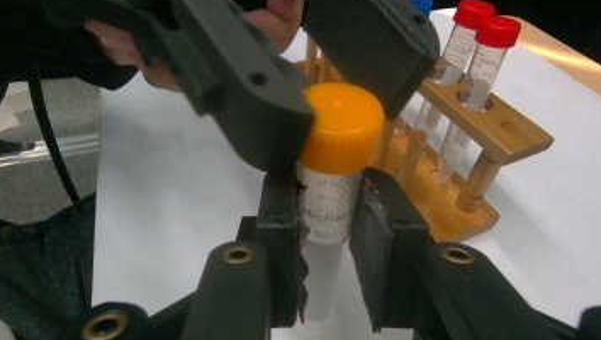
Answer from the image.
Order the point at column 428, row 150 and the orange-capped tube located at column 337, row 179 by distance to the camera: which is closest?
The nearer one is the orange-capped tube located at column 337, row 179.
closest to cam between the point at column 447, row 5 and the point at column 435, row 167?
The point at column 435, row 167 sits closer.
How far off is the point at column 435, row 167 from the orange-capped tube located at column 337, row 179 (inches)? No need to be exact.
9 in
What's the depth of the point at column 299, row 138 in this frame (inches)? No need to be exact.
Roughly 3 in from the viewpoint.
